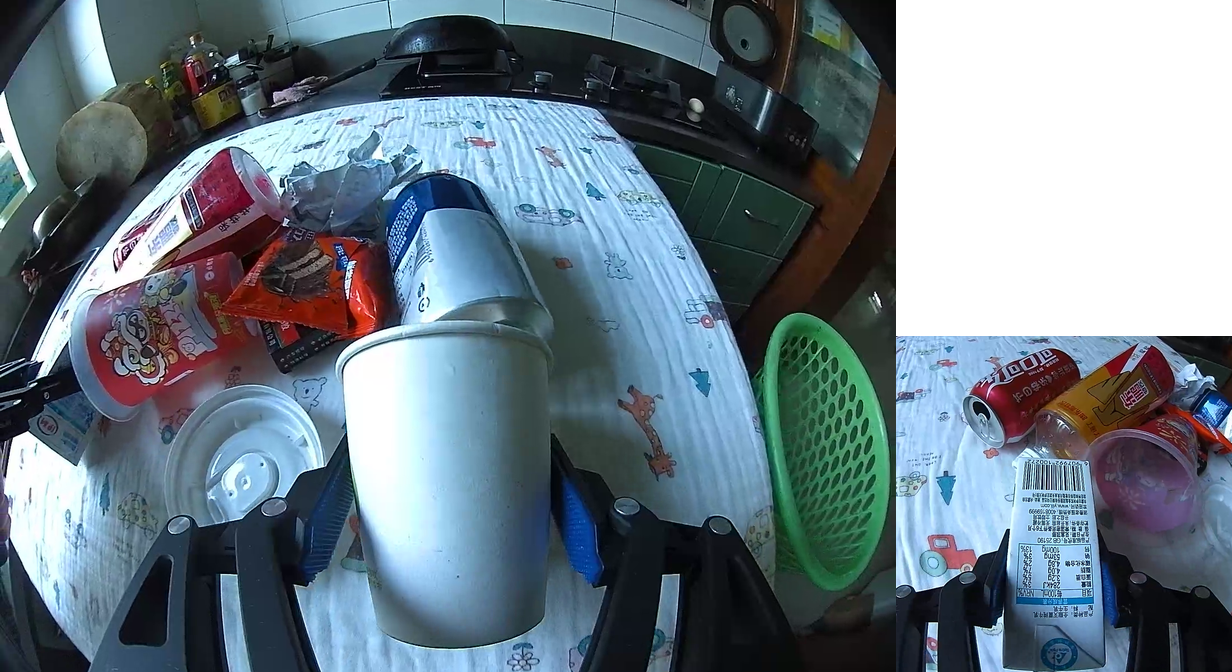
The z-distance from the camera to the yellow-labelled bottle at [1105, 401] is 0.15 metres.
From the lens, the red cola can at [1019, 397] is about 0.15 metres away.
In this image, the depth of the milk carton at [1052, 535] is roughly 0.10 metres.
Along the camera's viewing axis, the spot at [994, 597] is 0.07 metres out.
